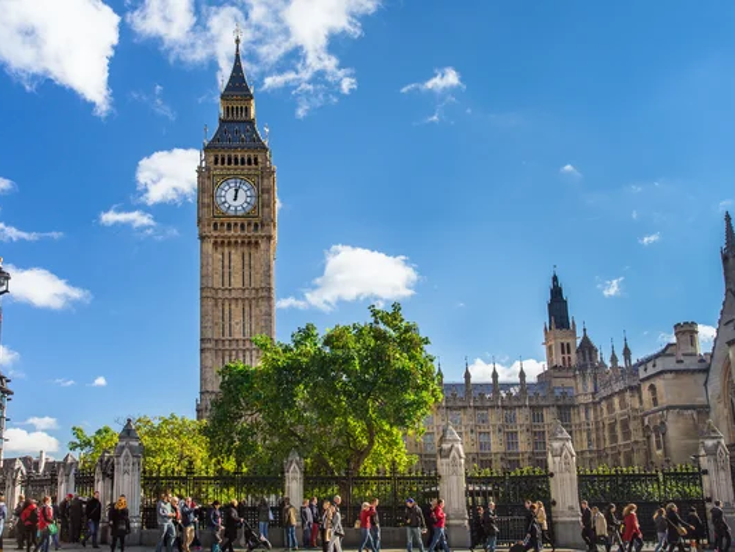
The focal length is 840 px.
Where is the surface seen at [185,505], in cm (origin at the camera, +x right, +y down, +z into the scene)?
(-486, 613, 2242)

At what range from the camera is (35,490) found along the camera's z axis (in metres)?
29.7

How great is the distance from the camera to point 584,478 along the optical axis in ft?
88.4

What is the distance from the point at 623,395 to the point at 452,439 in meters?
48.1

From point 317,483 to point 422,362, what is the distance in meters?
9.25

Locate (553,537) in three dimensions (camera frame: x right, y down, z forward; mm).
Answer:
(5688, 7989, 25442)

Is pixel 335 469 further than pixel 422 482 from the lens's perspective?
Yes

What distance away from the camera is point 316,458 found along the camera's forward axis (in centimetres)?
3429

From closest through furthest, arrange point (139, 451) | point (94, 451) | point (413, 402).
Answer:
point (139, 451), point (413, 402), point (94, 451)

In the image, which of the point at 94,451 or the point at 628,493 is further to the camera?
the point at 94,451

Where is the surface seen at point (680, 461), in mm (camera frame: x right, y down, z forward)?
(20755, 12306, 55052)

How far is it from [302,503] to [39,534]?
7570mm

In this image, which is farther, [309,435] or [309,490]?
[309,435]

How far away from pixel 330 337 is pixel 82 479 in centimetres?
1217

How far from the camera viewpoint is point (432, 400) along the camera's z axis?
34923 millimetres

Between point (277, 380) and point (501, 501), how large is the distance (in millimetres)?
11658

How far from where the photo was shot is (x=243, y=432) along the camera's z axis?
3802 cm

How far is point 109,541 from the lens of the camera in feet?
81.0

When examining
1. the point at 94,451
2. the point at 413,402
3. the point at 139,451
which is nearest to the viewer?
the point at 139,451

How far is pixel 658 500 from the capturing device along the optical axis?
89.1 ft

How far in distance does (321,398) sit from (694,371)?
3434cm

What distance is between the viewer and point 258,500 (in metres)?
28.2

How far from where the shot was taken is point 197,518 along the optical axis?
962 inches
